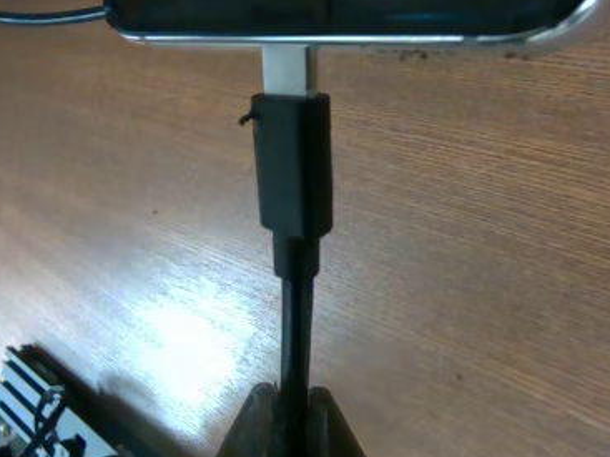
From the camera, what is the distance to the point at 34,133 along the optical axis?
20.80 inches

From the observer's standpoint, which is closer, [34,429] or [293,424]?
[293,424]

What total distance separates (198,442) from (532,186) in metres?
0.271

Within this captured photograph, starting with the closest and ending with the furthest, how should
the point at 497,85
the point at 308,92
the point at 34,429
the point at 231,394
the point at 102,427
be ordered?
the point at 308,92, the point at 497,85, the point at 231,394, the point at 102,427, the point at 34,429

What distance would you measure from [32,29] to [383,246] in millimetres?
462

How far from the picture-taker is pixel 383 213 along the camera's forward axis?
0.298 metres

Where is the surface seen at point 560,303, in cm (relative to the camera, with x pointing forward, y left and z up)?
(24.4, -11.5, -3.3)

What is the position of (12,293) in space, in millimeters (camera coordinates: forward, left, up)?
(530, 290, -64)

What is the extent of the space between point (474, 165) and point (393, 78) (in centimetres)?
6.9

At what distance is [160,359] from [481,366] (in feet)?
0.775

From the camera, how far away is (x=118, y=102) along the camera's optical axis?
0.448 m

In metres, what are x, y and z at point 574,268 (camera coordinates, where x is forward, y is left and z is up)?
(0.241, -0.120, -0.018)

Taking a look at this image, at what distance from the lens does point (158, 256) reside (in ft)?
1.330

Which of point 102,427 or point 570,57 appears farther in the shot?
point 102,427

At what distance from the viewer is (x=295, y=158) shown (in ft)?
0.259

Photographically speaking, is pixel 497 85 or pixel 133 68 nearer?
pixel 497 85

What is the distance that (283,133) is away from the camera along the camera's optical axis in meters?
0.078

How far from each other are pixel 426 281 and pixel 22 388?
1.226 feet

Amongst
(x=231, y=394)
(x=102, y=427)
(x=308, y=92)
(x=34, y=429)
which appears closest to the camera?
(x=308, y=92)

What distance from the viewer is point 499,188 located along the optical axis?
26.3 centimetres

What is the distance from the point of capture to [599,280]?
0.236 metres

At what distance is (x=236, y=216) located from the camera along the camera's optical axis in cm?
36.2

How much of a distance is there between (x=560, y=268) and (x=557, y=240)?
13mm
